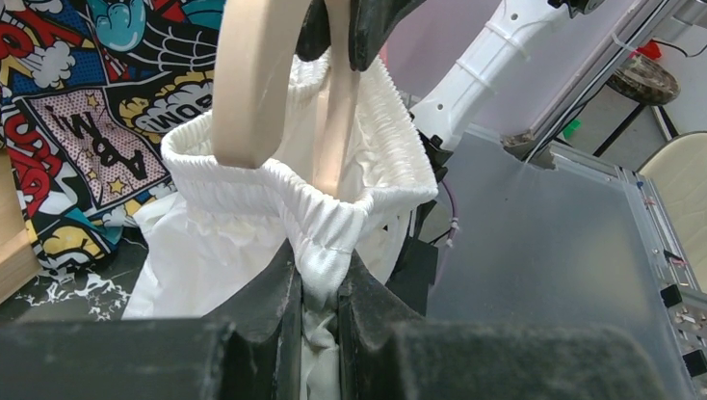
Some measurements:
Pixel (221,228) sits 137 mm from the camera.
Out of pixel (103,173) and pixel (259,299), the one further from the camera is pixel (103,173).
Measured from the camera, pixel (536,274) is 631 mm away.
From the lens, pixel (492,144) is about 811 mm away.
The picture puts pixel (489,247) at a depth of 638 mm.
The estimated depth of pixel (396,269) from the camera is 547 mm.
